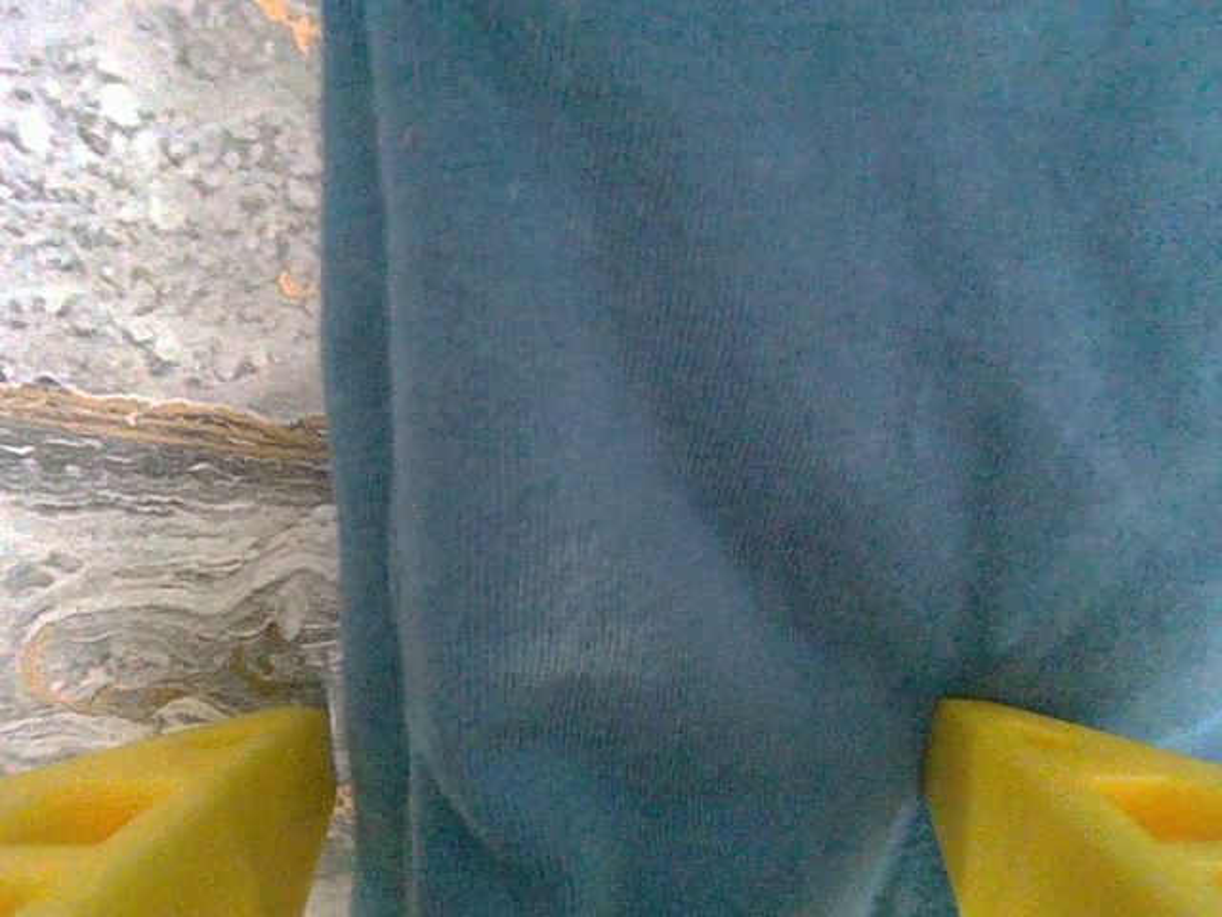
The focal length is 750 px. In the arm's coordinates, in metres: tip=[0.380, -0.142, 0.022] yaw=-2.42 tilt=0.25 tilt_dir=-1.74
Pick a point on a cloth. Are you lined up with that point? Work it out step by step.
Cloth: pixel (726, 423)
Spot straight below the gripper: (630, 741)
Offset right in the image ≈ 0.009 m
Offset up in the image ≈ 0.042 m
Image right, in the arm's axes = (cos(yaw), sin(yaw)) = (cos(-2.42), sin(-2.42)) = (-0.751, -0.661)
Image up, in the arm's axes = (-sin(yaw), cos(yaw)) = (0.661, -0.751)
Move = offset right × image right + offset up × image up = 0.009 × (-0.751, -0.661) + 0.042 × (0.661, -0.751) = (0.021, -0.037) m
Target = tip + move = (0.380, -0.142) + (0.021, -0.037) = (0.401, -0.179) m
Length of the move = √(0.021² + (-0.037)²) = 0.043 m
Lined up (within 0.02 m)? 0.043 ≥ 0.02, so no
